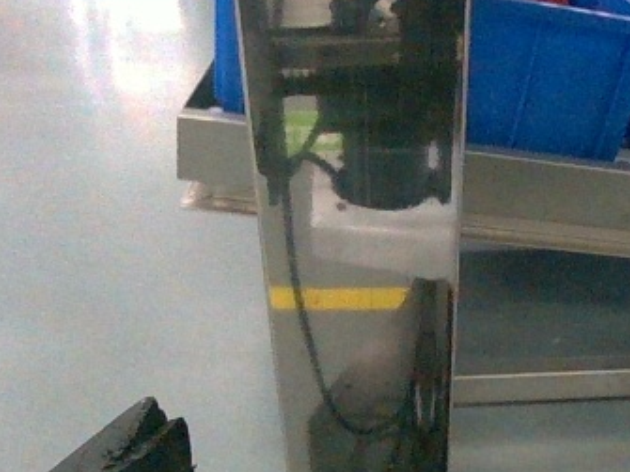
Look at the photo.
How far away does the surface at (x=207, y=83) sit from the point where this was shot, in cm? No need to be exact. 88
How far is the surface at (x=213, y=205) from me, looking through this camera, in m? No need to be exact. 0.86
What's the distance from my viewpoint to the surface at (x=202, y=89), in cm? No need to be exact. 86
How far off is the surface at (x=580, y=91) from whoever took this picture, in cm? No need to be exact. 79
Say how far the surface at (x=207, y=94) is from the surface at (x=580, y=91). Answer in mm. 406
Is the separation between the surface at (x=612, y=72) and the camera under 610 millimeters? nope
